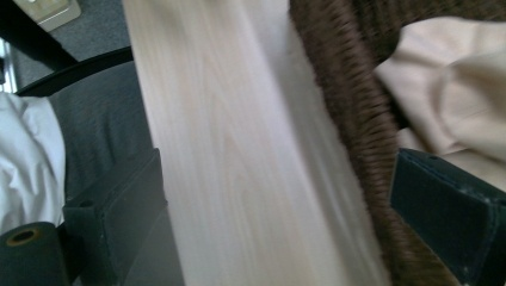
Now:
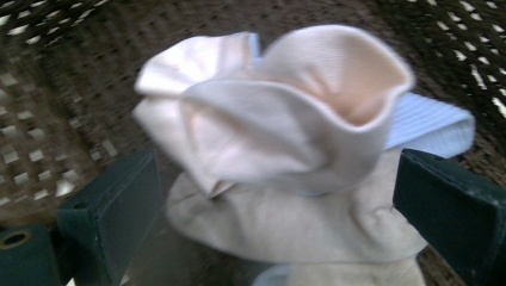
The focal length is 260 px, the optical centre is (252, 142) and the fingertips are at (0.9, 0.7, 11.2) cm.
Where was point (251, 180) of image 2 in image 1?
[495, 149]
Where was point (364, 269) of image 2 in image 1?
out of view
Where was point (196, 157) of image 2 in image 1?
[438, 117]
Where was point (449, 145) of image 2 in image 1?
out of view
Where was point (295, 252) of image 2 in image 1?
out of view
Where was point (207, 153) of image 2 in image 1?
[451, 116]
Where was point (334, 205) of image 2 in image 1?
out of view
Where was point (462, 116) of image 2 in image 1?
out of view
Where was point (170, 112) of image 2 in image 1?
[417, 75]
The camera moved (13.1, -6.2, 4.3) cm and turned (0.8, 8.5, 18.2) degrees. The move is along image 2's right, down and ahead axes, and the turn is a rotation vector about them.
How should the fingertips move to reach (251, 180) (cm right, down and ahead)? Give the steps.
Same point in image 1: (495, 149)
Lens distortion: small
With the camera's turn undone = (495, 149) rotated by (-0.8, -8.5, -18.2) degrees = (423, 90)
Parallax in x = 423 − 251 = 172 px
Pixels from centre = 423 − 252 = 171 px
Depth = (focal length × move right − pixels from centre × move ahead) ÷ parallax = (260 × 13.1 − 171 × 4.3) ÷ 172 = (3406 − 735.3) ÷ 172 = 2670.7 ÷ 172 = 15.5 cm
Right of the camera = (x − centre x) × depth ÷ focal length = (251 − 252) × 15.5 ÷ 260 = -0.1 cm
Down from the camera = (y − centre y) × depth ÷ focal length = (180 − 142) × 15.5 ÷ 260 = 2.3 cm
From the fingertips = (right, down, depth) − fingertips = (-0.1, 2.3, 15.5) − (0.9, 0.7, 11.2) = (-1.0, 1.6, 4.3) cm
If I closed now, would that point be between the fingertips? no
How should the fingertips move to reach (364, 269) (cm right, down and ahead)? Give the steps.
Same point in image 1: out of view, so can't triangulate
Depth ≈ 15.2 cm
Right of the camera = (x − centre x) × depth ÷ focal length = (364 − 252) × 15.2 ÷ 260 = 6.5 cm
Down from the camera = (y − centre y) × depth ÷ focal length = (269 − 142) × 15.2 ÷ 260 = 7.4 cm
From the fingertips = (right, down, depth) − fingertips = (6.5, 7.4, 15.2) − (0.9, 0.7, 11.2) = (5.6, 6.7, 4.0) cm
If I closed now, would that point be between the fingertips? no
